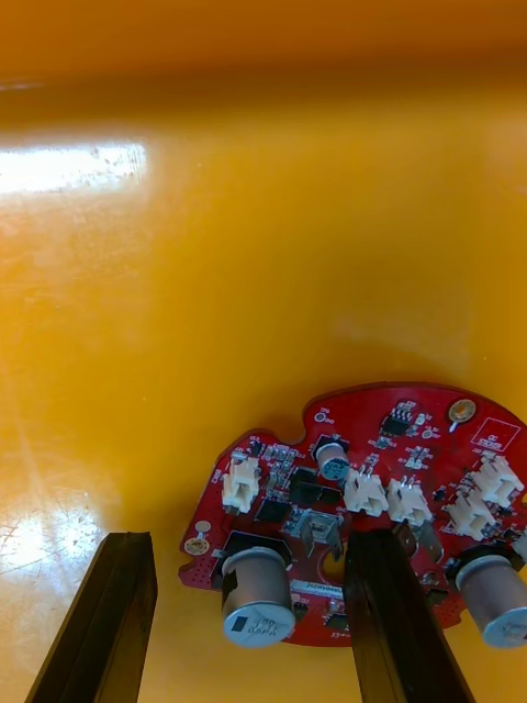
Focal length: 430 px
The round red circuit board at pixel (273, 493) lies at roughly 10 cm from the camera.
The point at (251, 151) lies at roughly 9 cm from the camera.
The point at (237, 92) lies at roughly 8 cm from the camera.
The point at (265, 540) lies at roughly 10 cm from the camera.
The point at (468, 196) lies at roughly 9 cm from the camera.
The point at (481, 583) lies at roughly 11 cm from the camera.
